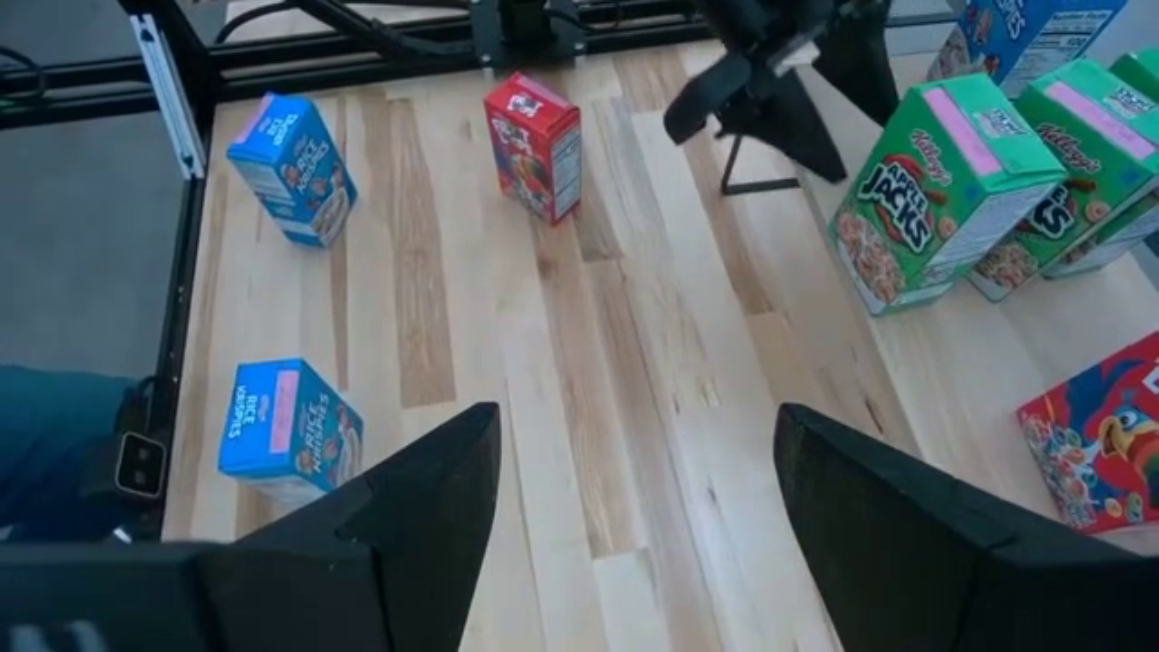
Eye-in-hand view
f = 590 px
Since the red box at column 533, row 118 won't move, the blue box at column 292, row 441 must go to the right in the image to meet it.
Toward the red box at column 533, row 118, the blue box at column 292, row 441 must move in the image in this vertical direction: up.
